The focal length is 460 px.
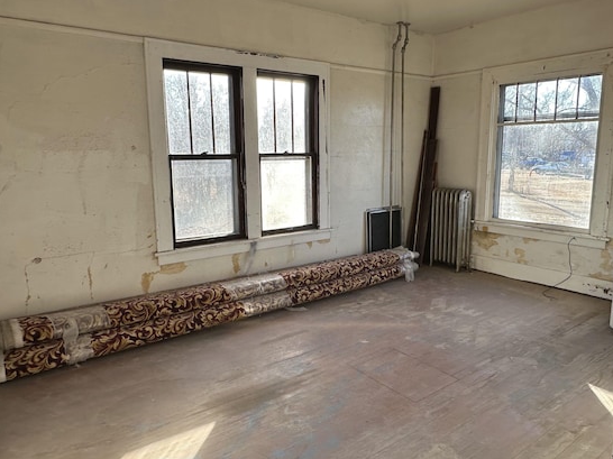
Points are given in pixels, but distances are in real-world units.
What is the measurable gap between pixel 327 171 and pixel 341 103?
779mm

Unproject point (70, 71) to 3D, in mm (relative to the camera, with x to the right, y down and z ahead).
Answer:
(-1782, -1196, 3490)

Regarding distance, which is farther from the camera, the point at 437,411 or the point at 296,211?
the point at 296,211

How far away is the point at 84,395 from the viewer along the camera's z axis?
9.69 feet

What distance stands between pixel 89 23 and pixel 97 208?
1.41m

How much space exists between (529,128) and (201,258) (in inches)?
148

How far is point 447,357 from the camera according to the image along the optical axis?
11.0ft

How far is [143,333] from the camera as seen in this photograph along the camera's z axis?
3.60 meters

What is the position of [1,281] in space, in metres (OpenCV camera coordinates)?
(-2.22, 0.38, 3.40)

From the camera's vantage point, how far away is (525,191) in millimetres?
5075

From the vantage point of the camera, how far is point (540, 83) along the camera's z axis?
4805 mm

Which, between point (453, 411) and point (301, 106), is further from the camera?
point (301, 106)

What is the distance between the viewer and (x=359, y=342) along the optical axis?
3636 mm

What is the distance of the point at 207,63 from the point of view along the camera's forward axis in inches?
161

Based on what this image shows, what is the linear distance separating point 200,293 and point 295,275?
986mm

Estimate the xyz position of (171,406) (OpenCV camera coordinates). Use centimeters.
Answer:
(-82, 108, 281)

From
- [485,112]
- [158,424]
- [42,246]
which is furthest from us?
[485,112]

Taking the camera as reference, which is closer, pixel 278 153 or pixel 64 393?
pixel 64 393

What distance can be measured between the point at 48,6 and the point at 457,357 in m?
3.93

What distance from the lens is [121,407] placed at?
9.21 ft

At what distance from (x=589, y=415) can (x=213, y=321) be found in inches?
109

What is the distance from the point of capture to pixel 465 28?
5360 mm

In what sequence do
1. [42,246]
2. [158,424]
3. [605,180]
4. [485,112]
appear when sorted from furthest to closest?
[485,112], [605,180], [42,246], [158,424]
